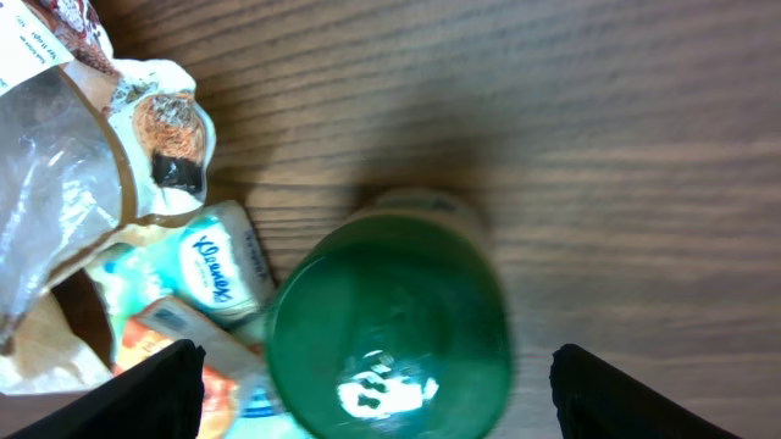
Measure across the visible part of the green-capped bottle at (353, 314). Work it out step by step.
Physical size: about 6.0 cm
Opposite edges: (267, 314), (505, 314)
Size in the image = 505 - 267 = 238 px
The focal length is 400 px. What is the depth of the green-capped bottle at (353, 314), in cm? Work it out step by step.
Distance from the camera = focal length * physical size / size in the image = 400 * 6.0 / 238 = 10.1 cm
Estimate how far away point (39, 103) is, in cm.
13.6
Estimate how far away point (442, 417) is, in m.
0.10
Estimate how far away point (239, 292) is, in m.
0.17
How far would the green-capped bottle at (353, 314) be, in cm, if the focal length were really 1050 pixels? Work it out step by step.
Distance from the camera = focal length * physical size / size in the image = 1050 * 6.0 / 238 = 26.5 cm
